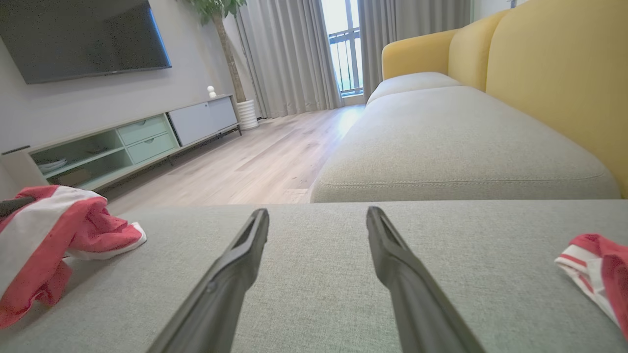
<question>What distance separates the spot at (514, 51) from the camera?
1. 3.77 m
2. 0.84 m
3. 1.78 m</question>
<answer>2.</answer>
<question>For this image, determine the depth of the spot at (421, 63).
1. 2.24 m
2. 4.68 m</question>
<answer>1.</answer>
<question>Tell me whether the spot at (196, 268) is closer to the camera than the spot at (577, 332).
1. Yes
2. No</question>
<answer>2.</answer>
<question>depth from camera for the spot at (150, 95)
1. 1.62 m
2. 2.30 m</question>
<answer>2.</answer>
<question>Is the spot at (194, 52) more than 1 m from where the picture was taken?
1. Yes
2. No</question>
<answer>1.</answer>
